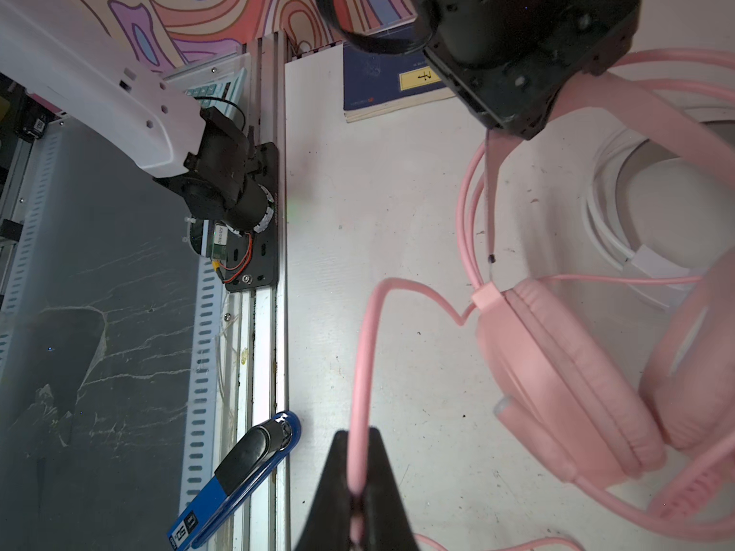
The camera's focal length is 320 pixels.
If the photo were rotated a quarter turn counterclockwise, would the earcup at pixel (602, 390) end up nearer the bottom or top? Answer: top
Is it true that the earcup is anywhere but the right half of the image? Answer: no
